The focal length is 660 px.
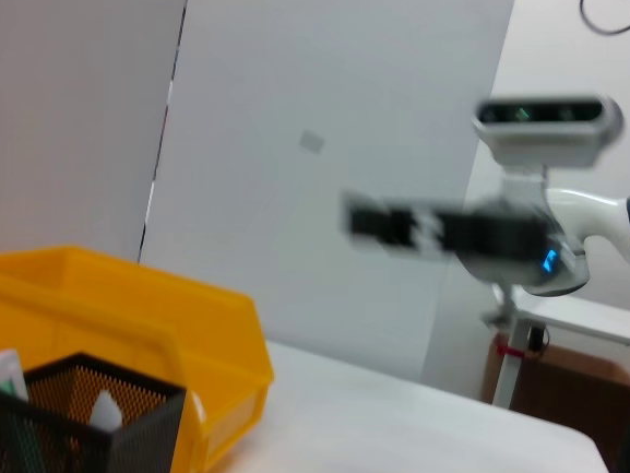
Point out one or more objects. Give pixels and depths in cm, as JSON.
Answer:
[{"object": "holder", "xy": [73, 441], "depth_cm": 30.8}]

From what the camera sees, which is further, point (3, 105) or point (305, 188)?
point (305, 188)

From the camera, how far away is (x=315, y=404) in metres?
0.68

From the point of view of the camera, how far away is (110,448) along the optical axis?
303 millimetres

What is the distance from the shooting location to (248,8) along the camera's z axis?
84.5cm

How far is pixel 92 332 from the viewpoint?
1.468 feet

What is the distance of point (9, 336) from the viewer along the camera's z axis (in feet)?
1.53

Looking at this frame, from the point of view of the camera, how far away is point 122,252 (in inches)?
33.43

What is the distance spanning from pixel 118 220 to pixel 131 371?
1.546 ft

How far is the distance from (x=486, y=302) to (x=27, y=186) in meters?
2.35

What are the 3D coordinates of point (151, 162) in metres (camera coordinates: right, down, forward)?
(-0.214, -0.097, 0.870)

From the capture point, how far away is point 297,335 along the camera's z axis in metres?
0.88

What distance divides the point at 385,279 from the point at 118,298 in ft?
1.25

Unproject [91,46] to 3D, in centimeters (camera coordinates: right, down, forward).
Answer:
(-22.6, -19.2, 67.4)

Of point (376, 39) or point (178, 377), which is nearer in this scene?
point (178, 377)

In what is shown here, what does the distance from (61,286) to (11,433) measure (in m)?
0.29

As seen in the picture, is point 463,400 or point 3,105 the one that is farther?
point 463,400

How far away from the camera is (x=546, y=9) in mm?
2582
